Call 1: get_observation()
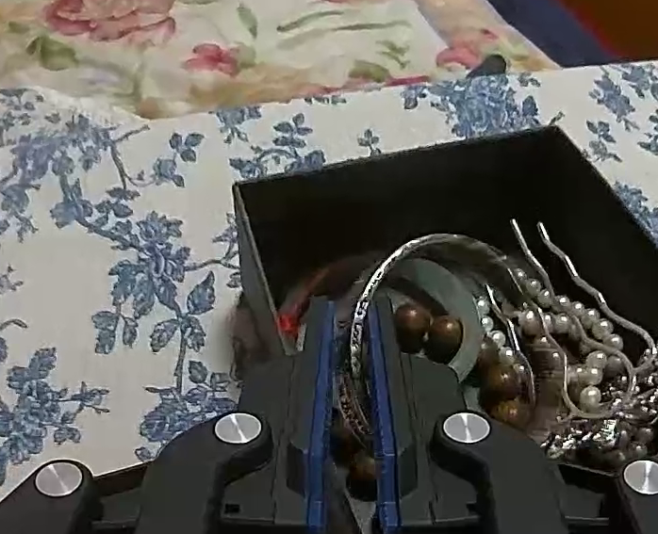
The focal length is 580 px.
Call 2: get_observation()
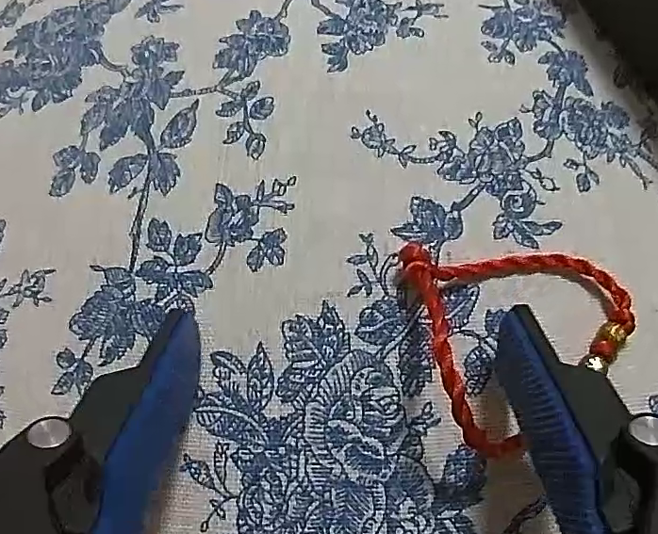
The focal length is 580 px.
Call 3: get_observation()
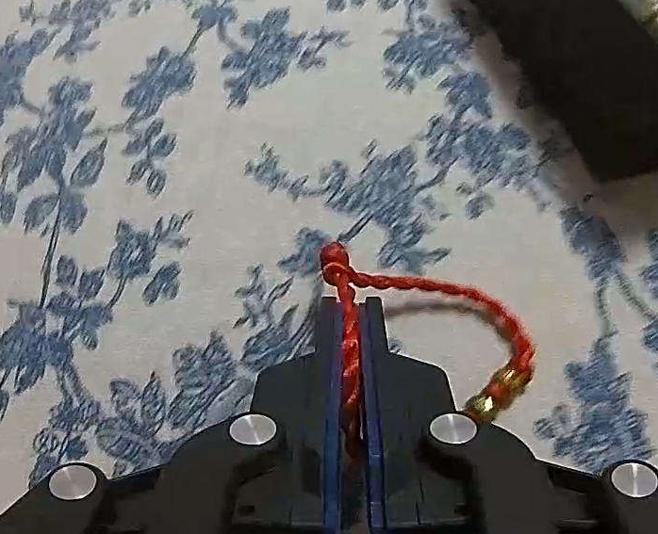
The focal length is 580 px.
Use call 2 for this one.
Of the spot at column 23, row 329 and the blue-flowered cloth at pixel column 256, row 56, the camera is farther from the blue-flowered cloth at pixel column 256, row 56.
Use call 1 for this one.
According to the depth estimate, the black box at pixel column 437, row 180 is 0.206 m from the camera.
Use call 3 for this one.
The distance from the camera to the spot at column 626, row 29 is 0.136 m.
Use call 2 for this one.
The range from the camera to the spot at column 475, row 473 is 0.118 m.
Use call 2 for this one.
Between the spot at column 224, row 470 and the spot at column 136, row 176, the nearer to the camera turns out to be the spot at column 224, row 470.
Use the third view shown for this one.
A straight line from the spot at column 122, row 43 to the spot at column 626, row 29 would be 0.181 m long.
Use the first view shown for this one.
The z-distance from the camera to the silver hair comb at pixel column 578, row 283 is 0.213 m.
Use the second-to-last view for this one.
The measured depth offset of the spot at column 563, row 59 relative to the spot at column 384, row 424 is 0.057 m.
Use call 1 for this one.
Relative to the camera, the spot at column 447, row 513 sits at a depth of 0.071 m.
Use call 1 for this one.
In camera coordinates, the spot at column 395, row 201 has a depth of 0.207 m.
